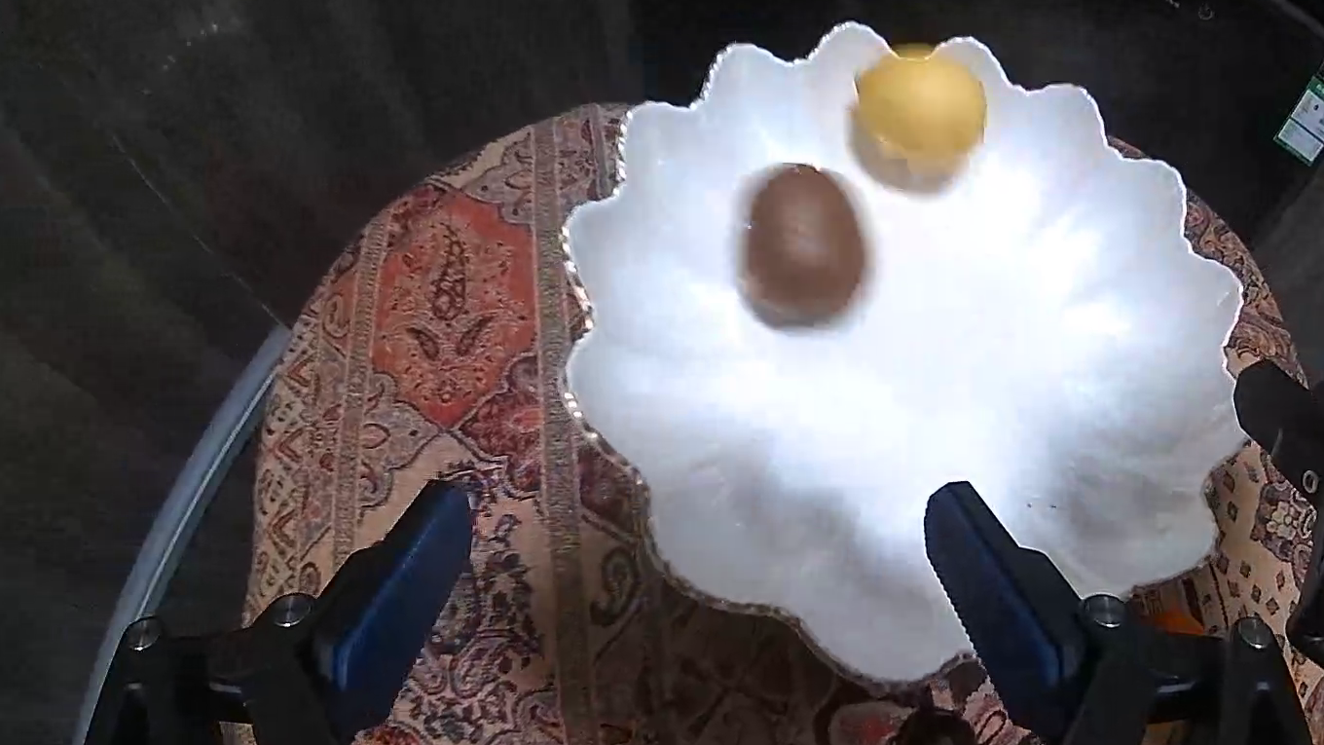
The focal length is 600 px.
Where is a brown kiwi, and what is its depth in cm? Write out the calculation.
Location: (803, 255)
Edges: (805, 165), (805, 326)
Apparent size = 326 − 165 = 161 px
Actual size ≈ 6.8 cm
Distance from the camera = focal length × actual size ÷ apparent size = 600 × 6.8 ÷ 161 = 25.3 cm
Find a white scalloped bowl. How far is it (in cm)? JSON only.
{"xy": [1076, 439], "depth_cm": 21.9}
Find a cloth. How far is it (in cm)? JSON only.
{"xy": [472, 342], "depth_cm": 27.2}
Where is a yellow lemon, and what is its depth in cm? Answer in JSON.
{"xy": [919, 114], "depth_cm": 24.0}
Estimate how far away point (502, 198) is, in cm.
31.7
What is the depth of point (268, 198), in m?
0.301
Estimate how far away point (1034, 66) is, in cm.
36.2
